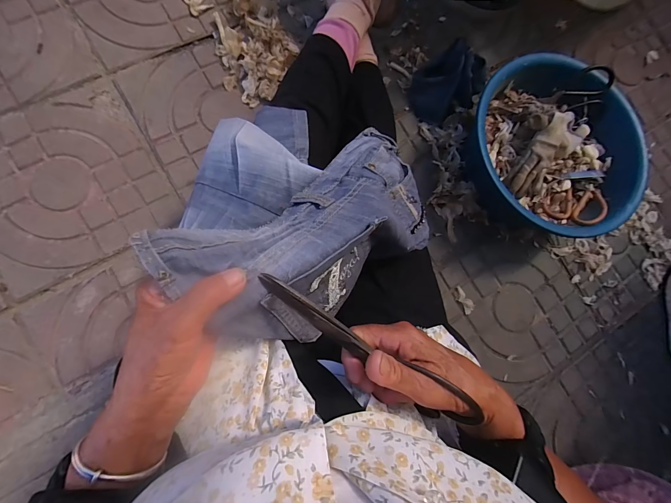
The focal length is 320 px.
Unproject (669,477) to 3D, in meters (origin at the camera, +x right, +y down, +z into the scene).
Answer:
(0.604, 0.409, 0.562)

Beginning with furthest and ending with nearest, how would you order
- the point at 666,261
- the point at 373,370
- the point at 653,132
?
1. the point at 653,132
2. the point at 666,261
3. the point at 373,370

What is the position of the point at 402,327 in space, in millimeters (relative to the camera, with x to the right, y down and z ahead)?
(54, 62, 254)

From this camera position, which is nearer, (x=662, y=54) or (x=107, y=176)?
(x=107, y=176)

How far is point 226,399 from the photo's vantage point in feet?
0.86

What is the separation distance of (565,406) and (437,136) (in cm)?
57.0

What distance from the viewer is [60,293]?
537mm

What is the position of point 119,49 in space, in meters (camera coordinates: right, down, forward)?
(-0.405, -0.381, 0.602)

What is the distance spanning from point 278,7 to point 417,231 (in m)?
0.60

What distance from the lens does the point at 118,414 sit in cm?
19.7

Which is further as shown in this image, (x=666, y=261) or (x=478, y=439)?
(x=666, y=261)

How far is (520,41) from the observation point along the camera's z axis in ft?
2.37

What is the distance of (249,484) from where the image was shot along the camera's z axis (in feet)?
0.54

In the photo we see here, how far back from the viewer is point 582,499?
254 millimetres

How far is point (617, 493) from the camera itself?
475 millimetres

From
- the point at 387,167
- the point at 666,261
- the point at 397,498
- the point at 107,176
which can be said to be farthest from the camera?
the point at 666,261

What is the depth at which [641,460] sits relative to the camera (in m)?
0.56

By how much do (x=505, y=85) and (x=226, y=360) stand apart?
0.64 m

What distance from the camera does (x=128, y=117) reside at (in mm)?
588

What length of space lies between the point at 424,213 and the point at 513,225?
1.192 feet

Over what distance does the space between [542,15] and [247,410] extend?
38.32 inches

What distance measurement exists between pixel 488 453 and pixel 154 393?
256 mm

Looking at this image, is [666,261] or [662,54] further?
[662,54]
